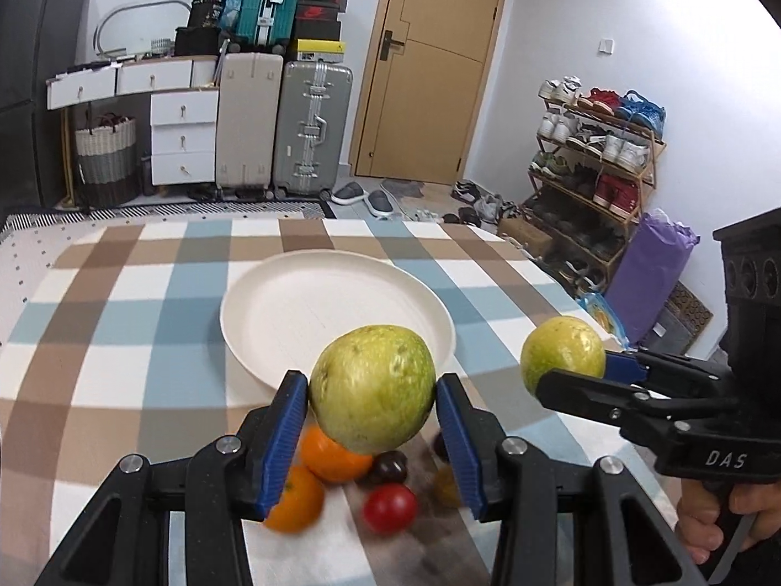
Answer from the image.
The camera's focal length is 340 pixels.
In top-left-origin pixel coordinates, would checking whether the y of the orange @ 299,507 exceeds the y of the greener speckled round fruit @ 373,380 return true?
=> yes
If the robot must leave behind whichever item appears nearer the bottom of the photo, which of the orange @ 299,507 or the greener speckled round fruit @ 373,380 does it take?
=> the greener speckled round fruit
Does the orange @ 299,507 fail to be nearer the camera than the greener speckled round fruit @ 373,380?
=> yes
